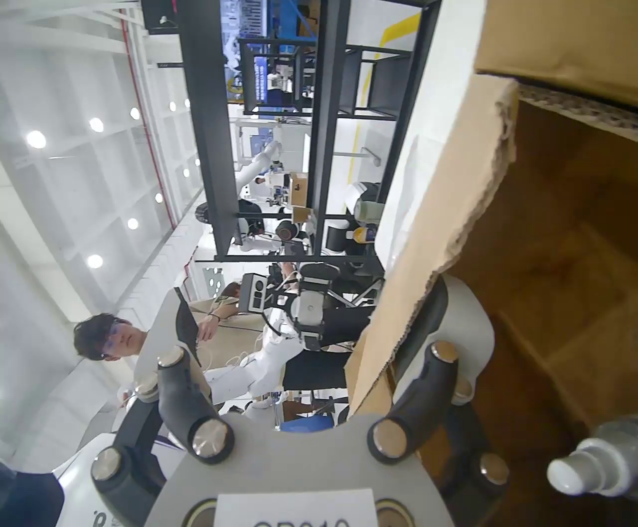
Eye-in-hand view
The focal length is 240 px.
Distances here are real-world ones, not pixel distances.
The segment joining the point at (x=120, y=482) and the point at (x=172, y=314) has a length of 2 inches.
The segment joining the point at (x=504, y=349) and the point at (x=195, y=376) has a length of 12 inches.
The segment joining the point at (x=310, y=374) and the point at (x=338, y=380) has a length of 4 inches.
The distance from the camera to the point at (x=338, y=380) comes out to 35 inches.
